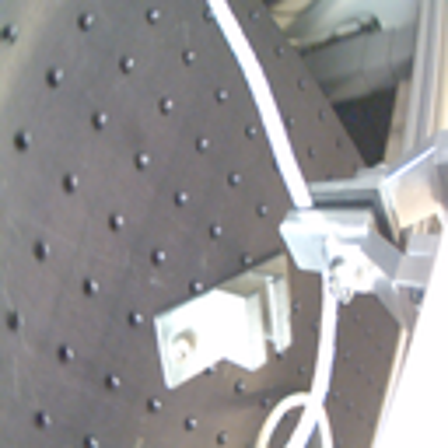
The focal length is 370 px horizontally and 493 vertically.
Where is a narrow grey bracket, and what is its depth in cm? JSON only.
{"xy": [232, 320], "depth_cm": 17.9}
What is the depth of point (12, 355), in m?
0.130
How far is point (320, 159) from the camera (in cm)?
24.6
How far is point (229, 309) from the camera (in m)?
0.180
